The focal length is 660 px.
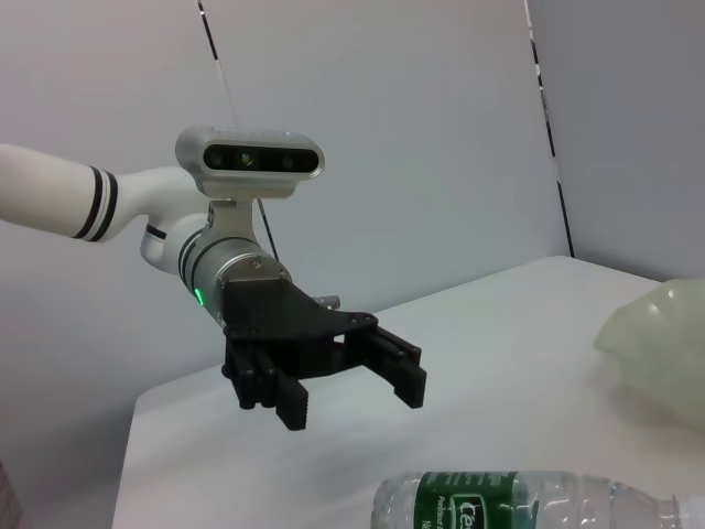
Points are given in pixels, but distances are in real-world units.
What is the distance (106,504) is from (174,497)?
1.273 ft

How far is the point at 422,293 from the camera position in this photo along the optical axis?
36.35 inches

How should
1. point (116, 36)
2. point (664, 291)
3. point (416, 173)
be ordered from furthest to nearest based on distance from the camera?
1. point (416, 173)
2. point (116, 36)
3. point (664, 291)

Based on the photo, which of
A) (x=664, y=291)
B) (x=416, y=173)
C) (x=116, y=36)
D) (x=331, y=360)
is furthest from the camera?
(x=416, y=173)

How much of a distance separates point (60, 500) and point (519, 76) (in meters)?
0.810

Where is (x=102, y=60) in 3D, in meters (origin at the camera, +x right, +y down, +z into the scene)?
(-0.290, -0.232, 0.759)

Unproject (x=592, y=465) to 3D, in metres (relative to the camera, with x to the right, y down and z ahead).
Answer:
(0.158, 0.136, 0.457)

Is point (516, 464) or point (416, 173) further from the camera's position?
point (416, 173)

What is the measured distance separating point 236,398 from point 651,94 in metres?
0.538

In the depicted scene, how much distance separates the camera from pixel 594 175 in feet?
2.726

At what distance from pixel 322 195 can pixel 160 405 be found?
32.2cm

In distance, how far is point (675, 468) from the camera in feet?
1.413

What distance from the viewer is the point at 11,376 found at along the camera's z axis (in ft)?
2.680

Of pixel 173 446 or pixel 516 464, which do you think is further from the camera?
pixel 173 446

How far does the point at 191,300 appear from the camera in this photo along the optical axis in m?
0.850

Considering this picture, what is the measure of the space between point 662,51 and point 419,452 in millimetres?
442

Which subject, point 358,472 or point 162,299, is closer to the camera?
point 358,472

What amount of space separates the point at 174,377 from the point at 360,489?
0.437m

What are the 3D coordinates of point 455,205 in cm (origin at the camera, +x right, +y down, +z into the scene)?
(12.9, -8.2, 90.1)

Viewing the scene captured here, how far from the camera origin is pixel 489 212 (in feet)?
2.997

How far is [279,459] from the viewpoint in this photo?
57.7 centimetres

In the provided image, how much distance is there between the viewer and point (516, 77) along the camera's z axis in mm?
877

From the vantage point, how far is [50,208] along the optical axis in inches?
18.44
